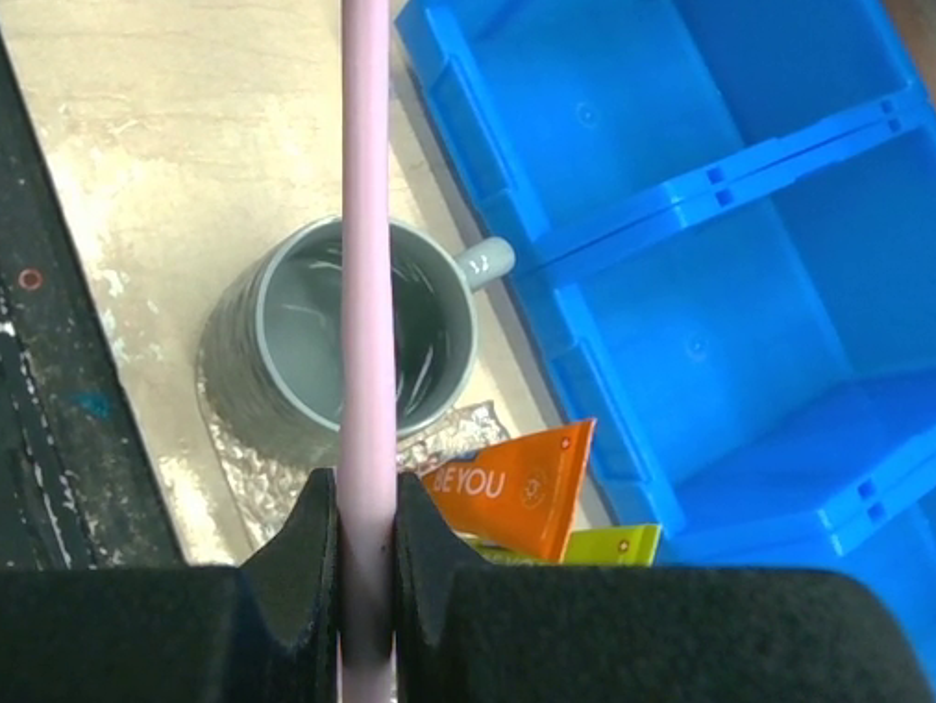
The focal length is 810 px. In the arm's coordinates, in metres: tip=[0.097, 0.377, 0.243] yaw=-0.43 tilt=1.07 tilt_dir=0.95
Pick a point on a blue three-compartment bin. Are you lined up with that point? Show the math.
Blue three-compartment bin: at (774, 300)
Going straight down, the gripper lands at: (195, 515)
Error right in the image ≈ 0.347 m
Error up in the image ≈ 0.131 m
Image right, in the arm's axes = (cos(yaw), sin(yaw)) = (cos(-0.43), sin(-0.43)) = (0.909, -0.417)
Image up, in the arm's axes = (-sin(yaw), cos(yaw)) = (0.417, 0.909)
Move = error right × image right + error up × image up = 0.347 × (0.909, -0.417) + 0.131 × (0.417, 0.909) = (0.370, -0.026) m
Goal = tip + move = (0.097, 0.377) + (0.370, -0.026) = (0.467, 0.351) m
Length of the move = √(0.370² + (-0.026)²) = 0.371 m
Lined up (within 0.02 m)? 0.371 ≥ 0.02, so no
